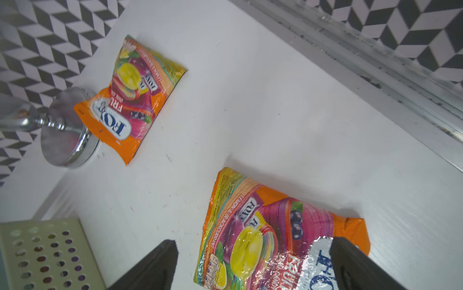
<question>Work out how much the end effector should move sideways and vertically to point at the pale green basket seen at <61, 254>. Answer in a sentence.</question>
<answer>To aim the arm at the pale green basket seen at <61, 254>, jog it 0.262 m left and 0.135 m down.</answer>
<question>What's the depth to the pale green basket seen at <61, 254>? Answer in a sentence.</question>
<answer>From the lens, the pale green basket seen at <61, 254> is about 0.228 m away.</answer>
